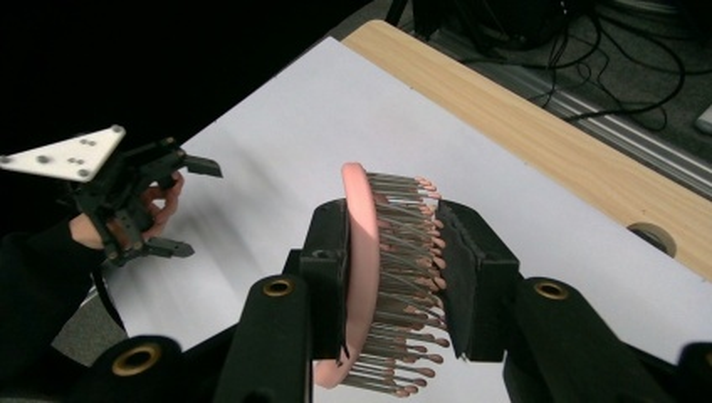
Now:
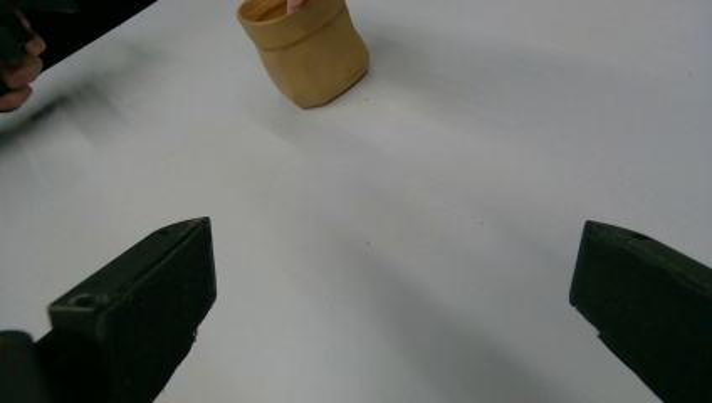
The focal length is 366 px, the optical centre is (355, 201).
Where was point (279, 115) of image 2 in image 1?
hidden
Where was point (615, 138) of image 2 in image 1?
out of view
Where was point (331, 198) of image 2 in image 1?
out of view
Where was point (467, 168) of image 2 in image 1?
out of view
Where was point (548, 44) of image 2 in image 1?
[595, 304]
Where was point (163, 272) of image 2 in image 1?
on the gripper
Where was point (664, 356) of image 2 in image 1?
on the gripper
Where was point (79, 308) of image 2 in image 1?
on the gripper
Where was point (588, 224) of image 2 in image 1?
on the gripper
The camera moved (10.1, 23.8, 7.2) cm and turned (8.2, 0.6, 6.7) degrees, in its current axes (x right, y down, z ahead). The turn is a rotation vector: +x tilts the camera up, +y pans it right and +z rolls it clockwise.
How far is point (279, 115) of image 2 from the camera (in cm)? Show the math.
Same point in image 1: hidden, so can't triangulate
Depth by eye ≈ 30.7 cm
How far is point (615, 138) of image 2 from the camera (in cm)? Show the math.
Same point in image 1: out of view, so can't triangulate
Depth by eye ≈ 20.7 cm
